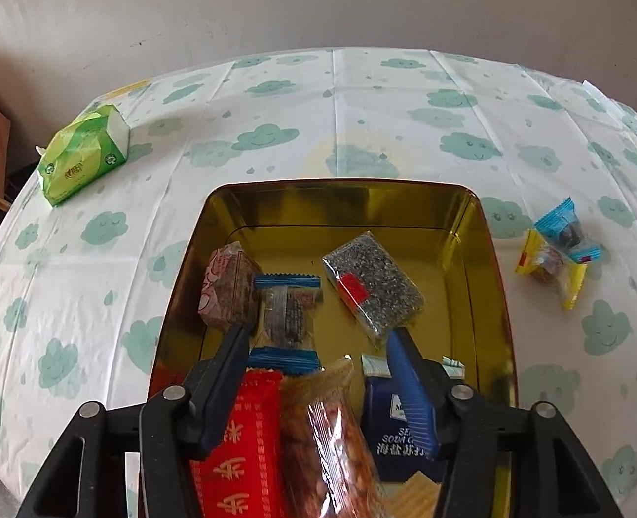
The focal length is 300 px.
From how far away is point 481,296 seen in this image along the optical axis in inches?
6.39

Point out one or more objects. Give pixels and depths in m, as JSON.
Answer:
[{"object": "blue-ended cookie pack", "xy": [287, 315], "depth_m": 0.171}, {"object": "pink bar", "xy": [226, 287], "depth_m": 0.171}, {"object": "dark seed bar", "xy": [373, 294], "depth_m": 0.166}, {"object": "gold tin", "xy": [492, 266], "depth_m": 0.144}, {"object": "green tissue pack", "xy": [82, 160], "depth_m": 0.273}]

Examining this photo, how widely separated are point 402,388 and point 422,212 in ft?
0.45

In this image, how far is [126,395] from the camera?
171 millimetres

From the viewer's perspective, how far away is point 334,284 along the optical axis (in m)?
0.19

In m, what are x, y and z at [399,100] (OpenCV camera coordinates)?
(0.096, -0.186, 0.315)

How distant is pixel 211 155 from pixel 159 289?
15.2 cm

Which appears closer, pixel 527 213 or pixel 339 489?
pixel 339 489

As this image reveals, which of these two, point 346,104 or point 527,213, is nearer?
point 527,213

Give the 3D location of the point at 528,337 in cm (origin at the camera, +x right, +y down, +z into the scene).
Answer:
(14.3, 5.4, 16.7)

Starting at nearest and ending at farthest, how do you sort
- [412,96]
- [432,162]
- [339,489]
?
[339,489]
[432,162]
[412,96]

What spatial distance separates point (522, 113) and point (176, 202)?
0.42 meters

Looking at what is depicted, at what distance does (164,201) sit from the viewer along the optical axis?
26.4 centimetres

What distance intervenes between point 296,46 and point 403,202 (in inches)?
41.80

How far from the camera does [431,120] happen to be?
0.955ft

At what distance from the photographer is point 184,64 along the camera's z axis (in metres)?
0.98

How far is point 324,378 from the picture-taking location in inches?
5.97

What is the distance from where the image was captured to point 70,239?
25.7 centimetres
